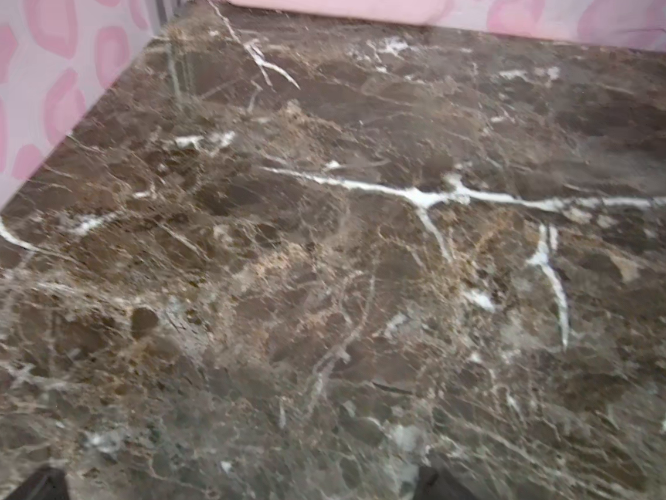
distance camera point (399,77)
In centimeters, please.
33.2 centimeters

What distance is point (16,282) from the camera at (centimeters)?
18.9 centimeters

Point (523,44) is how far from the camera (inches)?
14.6 inches

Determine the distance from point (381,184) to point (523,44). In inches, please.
7.9 inches

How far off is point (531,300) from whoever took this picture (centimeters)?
22.5 centimeters

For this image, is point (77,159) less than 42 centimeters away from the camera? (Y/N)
Y

